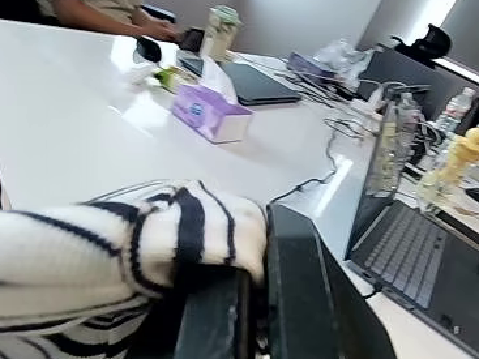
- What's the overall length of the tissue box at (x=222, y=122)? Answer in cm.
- It's about 14.8 cm long.
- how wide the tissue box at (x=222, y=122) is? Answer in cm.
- 8.1 cm or so.
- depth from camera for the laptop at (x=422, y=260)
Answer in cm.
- 68.7 cm from the camera.
